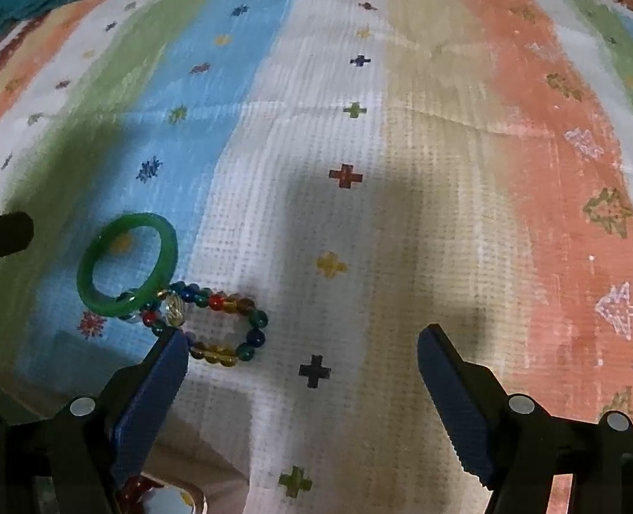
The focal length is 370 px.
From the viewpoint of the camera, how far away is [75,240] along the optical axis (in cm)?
22.2

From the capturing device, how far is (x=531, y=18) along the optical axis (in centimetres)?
30.6

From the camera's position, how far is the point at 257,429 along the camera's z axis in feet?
0.54

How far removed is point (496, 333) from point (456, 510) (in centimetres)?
9.5

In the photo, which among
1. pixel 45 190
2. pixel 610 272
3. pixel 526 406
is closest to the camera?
pixel 526 406

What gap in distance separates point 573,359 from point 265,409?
6.79 inches

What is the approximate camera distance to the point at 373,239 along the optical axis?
202 mm

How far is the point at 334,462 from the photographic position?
0.15 m

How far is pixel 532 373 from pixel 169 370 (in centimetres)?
17.6

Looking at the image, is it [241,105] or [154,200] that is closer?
[154,200]

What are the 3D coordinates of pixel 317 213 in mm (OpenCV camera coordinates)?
(1, -25, 211)

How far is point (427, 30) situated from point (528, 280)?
0.25m

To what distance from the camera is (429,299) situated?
186 mm

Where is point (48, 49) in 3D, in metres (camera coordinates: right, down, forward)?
(-0.391, -0.299, 0.362)

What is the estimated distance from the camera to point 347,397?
0.548ft

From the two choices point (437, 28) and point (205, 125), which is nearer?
point (205, 125)

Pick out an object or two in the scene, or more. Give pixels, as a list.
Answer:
- red-and-yellow bead bracelet (132,492)

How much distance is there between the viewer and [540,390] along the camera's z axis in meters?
0.16
